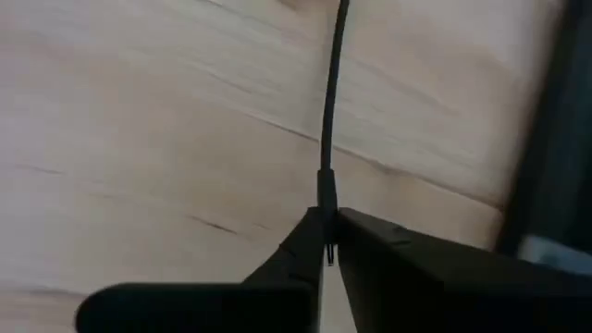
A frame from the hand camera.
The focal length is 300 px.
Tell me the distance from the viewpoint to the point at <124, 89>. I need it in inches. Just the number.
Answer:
4.5
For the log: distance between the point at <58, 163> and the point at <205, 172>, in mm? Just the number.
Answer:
52
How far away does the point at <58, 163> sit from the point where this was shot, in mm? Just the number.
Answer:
110
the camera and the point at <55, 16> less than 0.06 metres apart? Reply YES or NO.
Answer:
NO
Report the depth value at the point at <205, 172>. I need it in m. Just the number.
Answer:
0.125
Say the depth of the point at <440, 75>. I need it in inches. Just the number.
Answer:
6.3
